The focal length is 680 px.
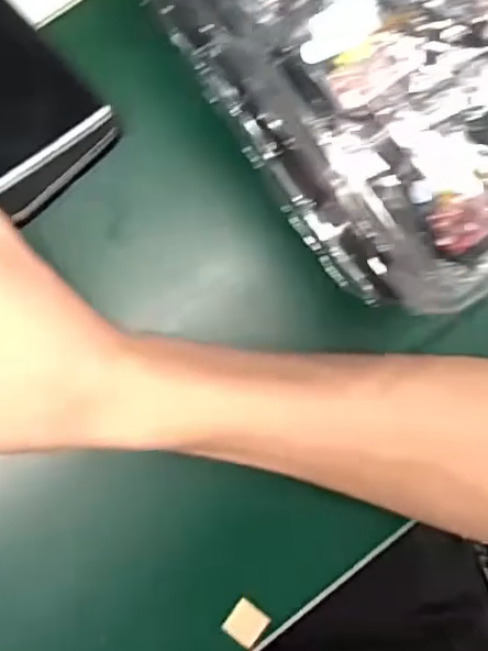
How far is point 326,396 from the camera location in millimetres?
274

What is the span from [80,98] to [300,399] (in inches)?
6.89

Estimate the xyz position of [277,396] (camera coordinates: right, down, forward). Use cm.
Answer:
(1.2, 2.7, 27.3)

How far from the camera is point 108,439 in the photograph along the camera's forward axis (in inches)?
10.03

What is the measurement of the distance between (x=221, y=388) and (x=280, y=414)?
0.083 feet

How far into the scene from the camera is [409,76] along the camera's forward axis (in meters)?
0.224

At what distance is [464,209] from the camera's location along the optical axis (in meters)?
0.224

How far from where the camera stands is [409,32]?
223mm

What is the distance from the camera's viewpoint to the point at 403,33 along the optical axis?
22.4 centimetres

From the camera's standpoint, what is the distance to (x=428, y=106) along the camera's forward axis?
0.225 metres

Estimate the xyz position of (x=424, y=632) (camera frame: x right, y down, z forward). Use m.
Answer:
(0.121, 0.207, 0.503)

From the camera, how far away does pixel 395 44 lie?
0.734ft

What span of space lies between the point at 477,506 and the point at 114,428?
0.478 feet

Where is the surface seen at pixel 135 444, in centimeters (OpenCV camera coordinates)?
(-4.2, 4.4, 26.0)

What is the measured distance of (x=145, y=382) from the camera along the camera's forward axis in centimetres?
26.3
